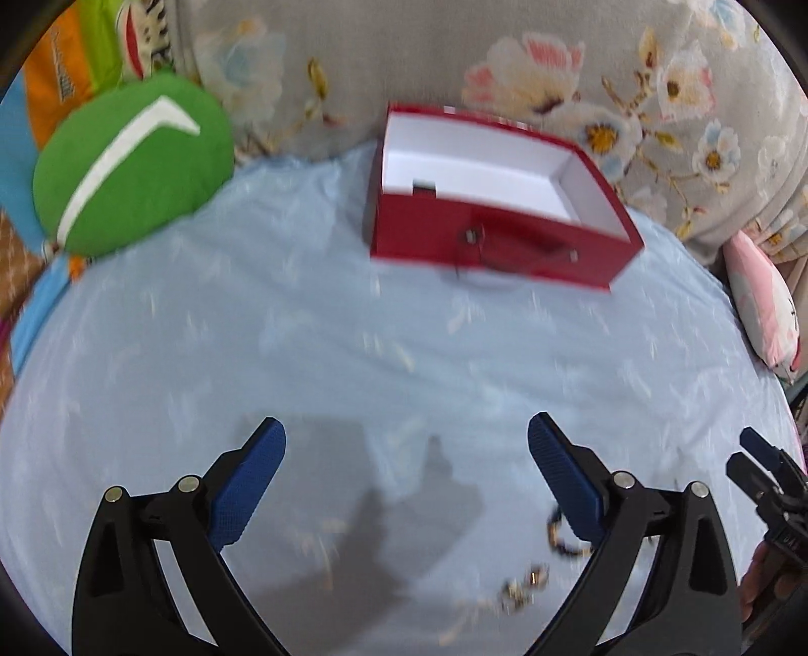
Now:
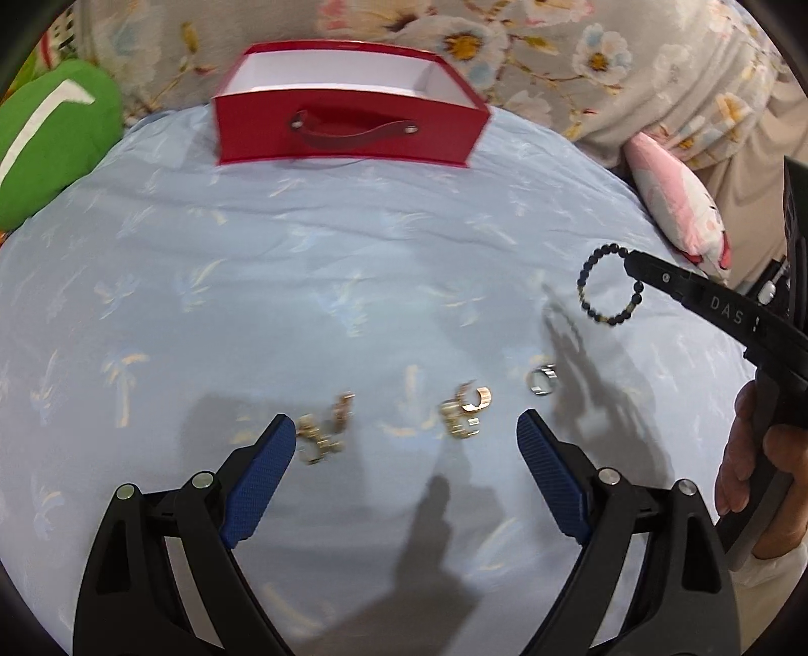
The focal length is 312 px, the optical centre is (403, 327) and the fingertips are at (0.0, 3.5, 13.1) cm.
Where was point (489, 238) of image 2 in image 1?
[634, 392]
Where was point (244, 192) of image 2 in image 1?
[415, 313]
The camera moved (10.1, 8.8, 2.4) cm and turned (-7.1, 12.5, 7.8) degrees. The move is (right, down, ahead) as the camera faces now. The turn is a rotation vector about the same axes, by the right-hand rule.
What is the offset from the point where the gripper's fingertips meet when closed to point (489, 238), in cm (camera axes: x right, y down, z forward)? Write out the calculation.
In image 1: (634, 392)
Lens distortion: too large to triangulate
Estimated depth ≈ 28.0 cm
Right of the camera ≈ 8.1 cm
Down from the camera ≈ -8.4 cm
Offset = (right, down, depth) − fingertips = (8.1, -8.4, 28.0) − (0.0, 3.5, 13.1) = (8.1, -11.9, 14.9) cm
If I closed now, would that point be between the fingertips? no
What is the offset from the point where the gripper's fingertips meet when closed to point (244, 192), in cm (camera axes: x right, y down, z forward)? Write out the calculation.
In image 1: (415, 313)
Lens distortion: too large to triangulate
Estimated depth ≈ 25.2 cm
Right of the camera ≈ -15.4 cm
Down from the camera ≈ -13.1 cm
Offset = (right, down, depth) − fingertips = (-15.4, -13.1, 25.2) − (0.0, 3.5, 13.1) = (-15.4, -16.6, 12.1) cm
If I closed now, would that point be between the fingertips? no
